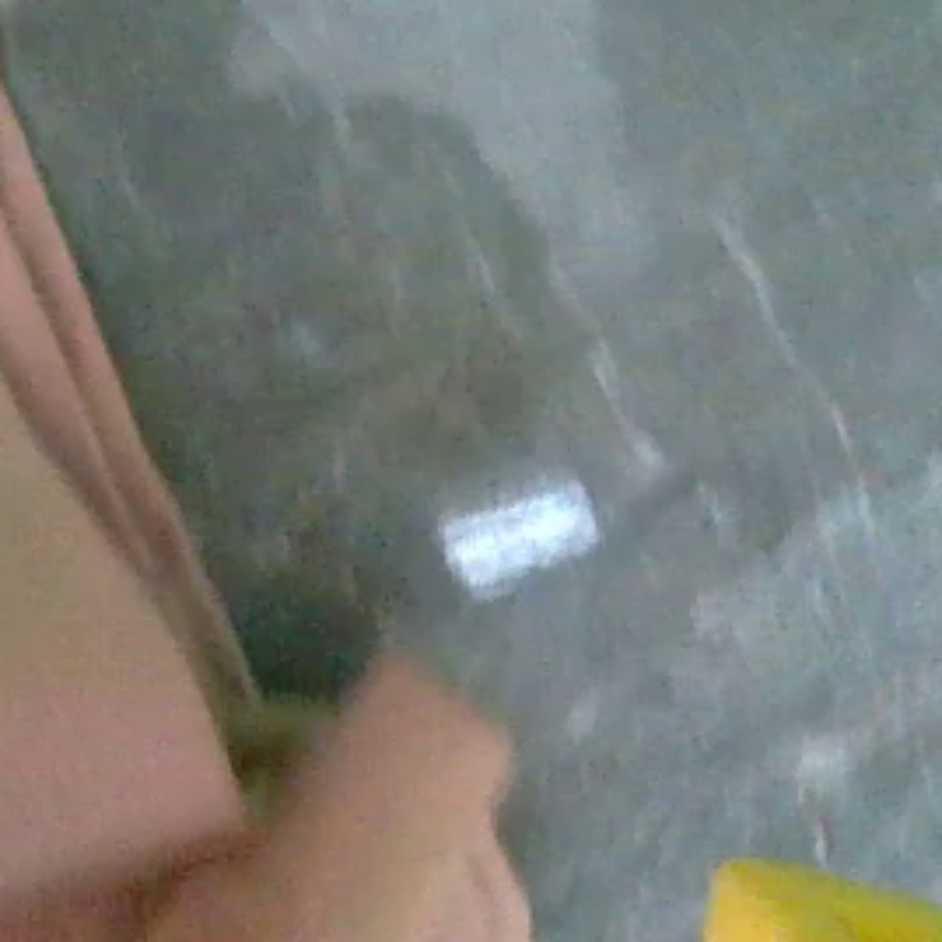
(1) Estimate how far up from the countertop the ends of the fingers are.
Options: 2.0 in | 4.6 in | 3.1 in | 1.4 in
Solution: 1.4 in
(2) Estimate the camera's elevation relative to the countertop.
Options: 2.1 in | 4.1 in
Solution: 4.1 in
